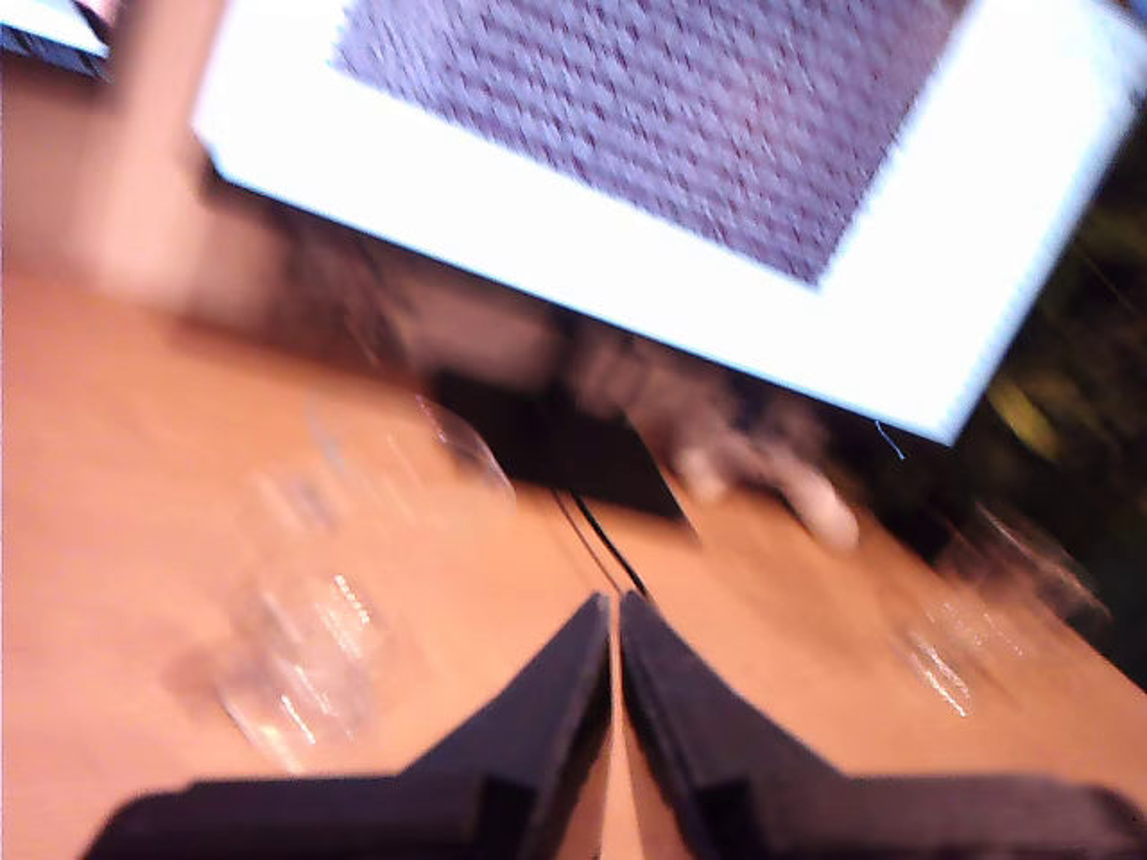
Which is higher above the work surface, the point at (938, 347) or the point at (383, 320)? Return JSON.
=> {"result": "point at (938, 347)"}
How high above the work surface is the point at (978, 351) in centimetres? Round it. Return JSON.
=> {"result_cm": 19}
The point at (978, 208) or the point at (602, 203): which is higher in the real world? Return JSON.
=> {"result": "point at (978, 208)"}
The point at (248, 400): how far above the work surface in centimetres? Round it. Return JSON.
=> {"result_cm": 0}
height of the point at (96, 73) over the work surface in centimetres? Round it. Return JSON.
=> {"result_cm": 12}
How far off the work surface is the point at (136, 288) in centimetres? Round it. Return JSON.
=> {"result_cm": 0}
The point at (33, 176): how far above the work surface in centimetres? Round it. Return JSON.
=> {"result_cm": 5}
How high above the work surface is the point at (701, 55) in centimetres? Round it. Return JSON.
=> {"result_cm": 27}
